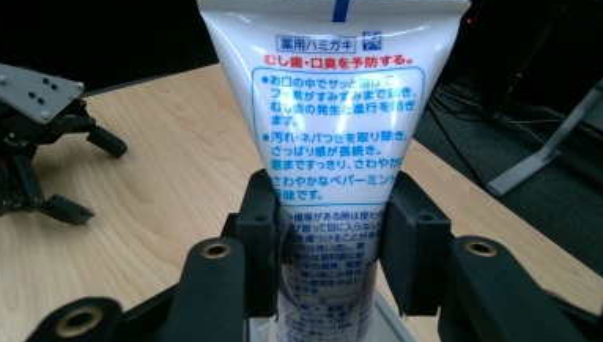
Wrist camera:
**Question:** For this image, determine the depth of the surface at <5, 232>. Measure in centimeters.
**Answer:** Depth: 31.7 cm.

**Question:** The surface at <488, 186> farther than the surface at <391, 320> by in centimeters?
**Answer:** Something like 110.2 cm.

**Question:** What's the additional depth of the surface at <59, 245> compared with the surface at <517, 273> in centimeters?
**Answer:** 25.2 cm more distance.

**Question:** Camera distance of the surface at <304, 193> in centimeters?
**Answer:** 8.2 cm or so.

**Question:** The surface at <5, 232> from the surface at <271, 35>, distance in centimeters?
**Answer:** Roughly 37.4 cm.

**Question:** What depth does the camera see the surface at <271, 35> at in centimeters?
**Answer:** Its depth is about 7.4 cm.

